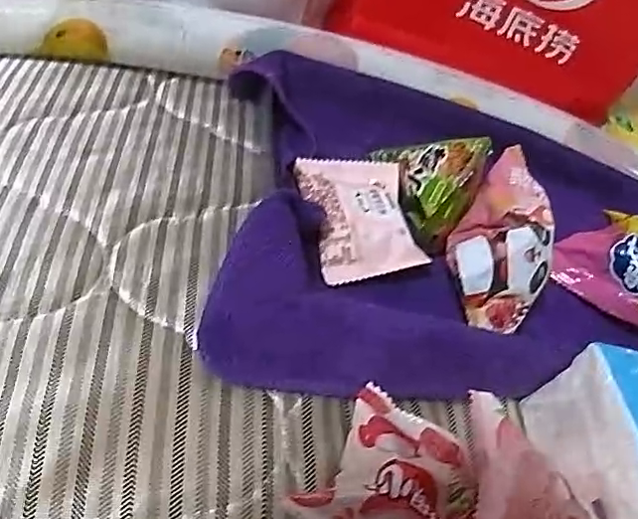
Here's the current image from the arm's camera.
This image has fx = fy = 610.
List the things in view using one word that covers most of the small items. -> Packets
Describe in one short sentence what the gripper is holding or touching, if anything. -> No gripper can be seen, and nothing appears to be held.
distance the red-and-white packet seen at (391, 512) and the surface at (586, 470) -> Approximately 3.5 inches.
The red-and-white packet seen at (391, 512) — depth? -> Approximately 7.2 inches.
Do you think the surface at (586, 470) or the surface at (472, 255) is closer to the camera? -> The surface at (586, 470).
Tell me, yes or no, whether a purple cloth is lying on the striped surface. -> Yes, it is.
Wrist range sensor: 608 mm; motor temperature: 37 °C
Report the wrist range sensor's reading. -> 608 mm
